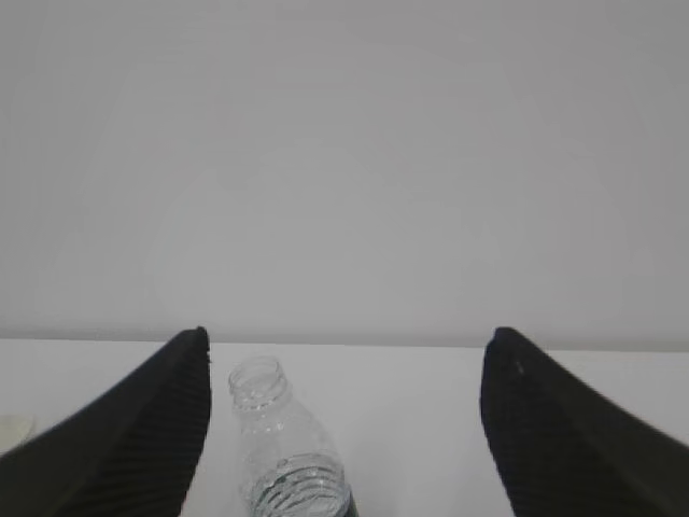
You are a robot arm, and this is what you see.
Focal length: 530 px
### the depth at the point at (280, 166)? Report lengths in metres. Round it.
Around 0.50 m

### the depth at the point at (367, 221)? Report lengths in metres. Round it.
Around 0.52 m

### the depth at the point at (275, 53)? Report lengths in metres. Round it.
Around 0.45 m

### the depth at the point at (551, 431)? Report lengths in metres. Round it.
Around 0.09 m

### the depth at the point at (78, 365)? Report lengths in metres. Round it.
Around 0.67 m

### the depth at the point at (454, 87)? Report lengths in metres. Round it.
Around 0.44 m

